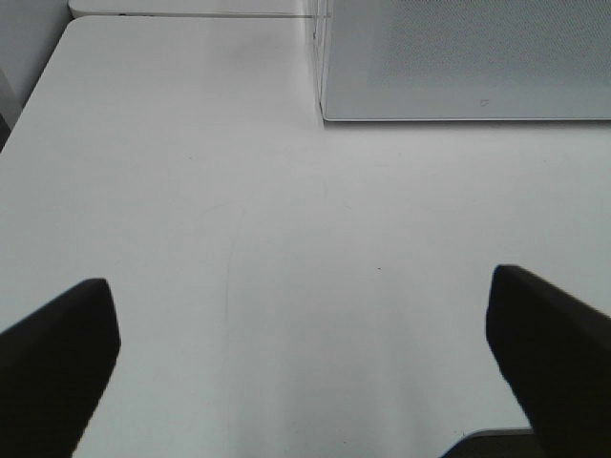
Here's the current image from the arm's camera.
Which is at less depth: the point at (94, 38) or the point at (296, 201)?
point at (296, 201)

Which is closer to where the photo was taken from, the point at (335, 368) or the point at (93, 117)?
point at (335, 368)

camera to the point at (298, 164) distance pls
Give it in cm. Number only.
50.0

